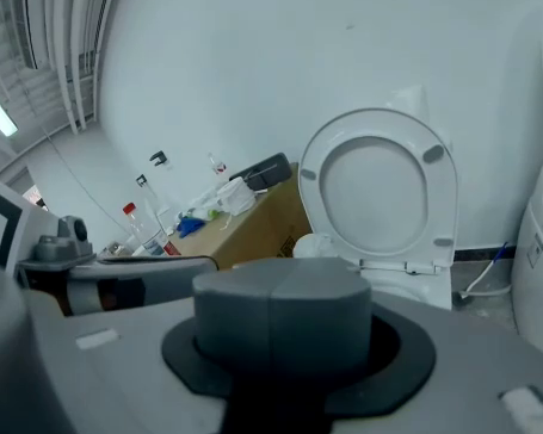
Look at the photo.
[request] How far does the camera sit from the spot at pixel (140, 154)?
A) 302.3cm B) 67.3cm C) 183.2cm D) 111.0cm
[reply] C)
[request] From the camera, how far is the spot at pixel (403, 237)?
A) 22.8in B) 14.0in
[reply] B)
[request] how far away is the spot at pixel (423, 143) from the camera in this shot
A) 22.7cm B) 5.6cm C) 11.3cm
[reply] A)
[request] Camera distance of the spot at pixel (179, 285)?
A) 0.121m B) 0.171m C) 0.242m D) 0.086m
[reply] A)
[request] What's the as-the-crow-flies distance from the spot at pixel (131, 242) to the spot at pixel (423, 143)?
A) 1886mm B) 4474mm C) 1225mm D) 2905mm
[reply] D)
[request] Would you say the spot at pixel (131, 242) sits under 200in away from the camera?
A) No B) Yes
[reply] B)
